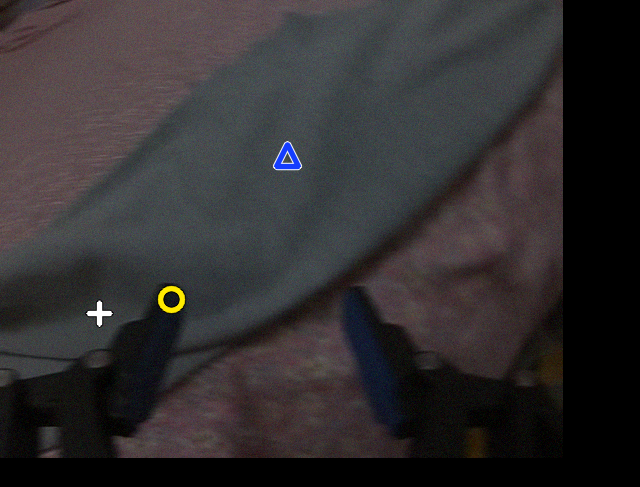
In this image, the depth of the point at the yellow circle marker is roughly 4.1 inches.
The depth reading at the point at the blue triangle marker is 8.1 inches.
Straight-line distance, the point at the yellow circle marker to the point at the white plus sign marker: 4.1 inches.
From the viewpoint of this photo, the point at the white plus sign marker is 7.0 inches away.
